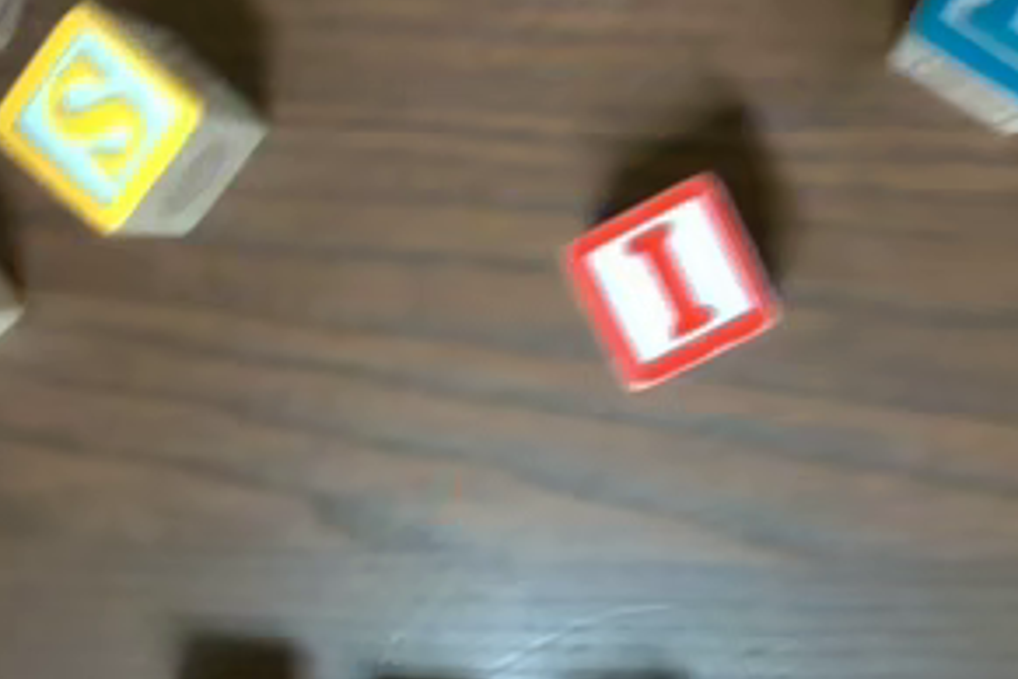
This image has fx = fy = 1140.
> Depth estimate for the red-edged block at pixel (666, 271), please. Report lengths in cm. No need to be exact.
20 cm
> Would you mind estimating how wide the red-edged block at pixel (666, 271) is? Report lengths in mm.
32 mm
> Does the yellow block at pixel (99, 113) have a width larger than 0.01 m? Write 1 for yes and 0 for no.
1
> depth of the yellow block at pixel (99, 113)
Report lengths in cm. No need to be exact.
20 cm
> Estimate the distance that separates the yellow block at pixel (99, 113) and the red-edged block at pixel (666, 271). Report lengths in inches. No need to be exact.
4 in
